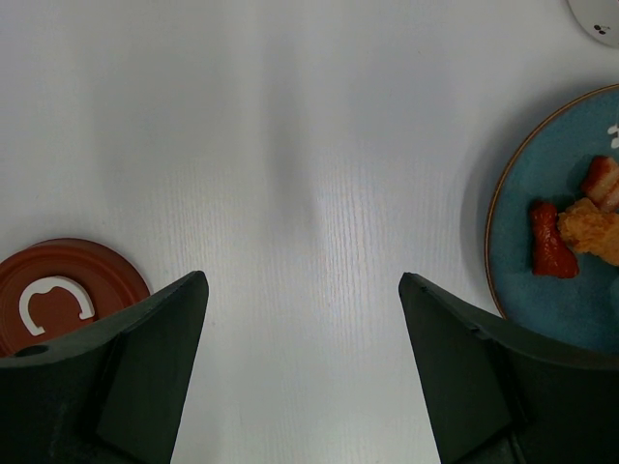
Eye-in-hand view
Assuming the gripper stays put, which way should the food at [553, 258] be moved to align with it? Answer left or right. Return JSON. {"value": "left"}
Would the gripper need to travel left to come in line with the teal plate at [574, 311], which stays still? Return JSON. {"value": false}
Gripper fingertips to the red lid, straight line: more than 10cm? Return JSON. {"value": true}
